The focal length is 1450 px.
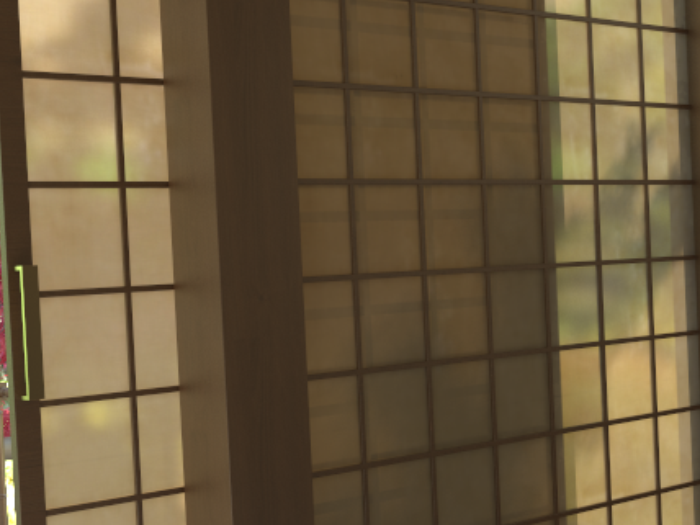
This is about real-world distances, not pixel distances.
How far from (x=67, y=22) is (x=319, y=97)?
69cm

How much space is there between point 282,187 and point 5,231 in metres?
0.68

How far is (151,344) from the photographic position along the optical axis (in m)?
3.51

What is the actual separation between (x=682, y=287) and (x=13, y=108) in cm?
243

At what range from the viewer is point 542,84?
4.34 metres

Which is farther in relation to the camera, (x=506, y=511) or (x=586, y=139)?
(x=586, y=139)

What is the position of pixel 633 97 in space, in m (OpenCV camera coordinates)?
(0.91, -0.53, 4.64)

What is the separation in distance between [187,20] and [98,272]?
63 cm

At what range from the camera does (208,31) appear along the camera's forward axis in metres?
3.41

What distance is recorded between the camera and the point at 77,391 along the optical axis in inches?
133

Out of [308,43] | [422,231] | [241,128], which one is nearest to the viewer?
[241,128]

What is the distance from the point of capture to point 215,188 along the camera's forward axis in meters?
3.41

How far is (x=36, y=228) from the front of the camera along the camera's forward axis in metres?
3.32

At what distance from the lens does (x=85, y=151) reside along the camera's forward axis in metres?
3.41

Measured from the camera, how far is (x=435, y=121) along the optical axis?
4.03 meters

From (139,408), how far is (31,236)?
0.50 meters

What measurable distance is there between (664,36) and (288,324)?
6.28 ft

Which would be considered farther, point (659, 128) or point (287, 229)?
point (659, 128)

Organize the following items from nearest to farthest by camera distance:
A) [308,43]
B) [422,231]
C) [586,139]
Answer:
[308,43] < [422,231] < [586,139]

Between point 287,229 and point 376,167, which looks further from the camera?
point 376,167

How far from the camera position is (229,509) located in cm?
341

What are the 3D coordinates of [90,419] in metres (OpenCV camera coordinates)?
(-0.61, 0.37, 3.39)

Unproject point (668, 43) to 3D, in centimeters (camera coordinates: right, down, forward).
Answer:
(104, -72, 477)
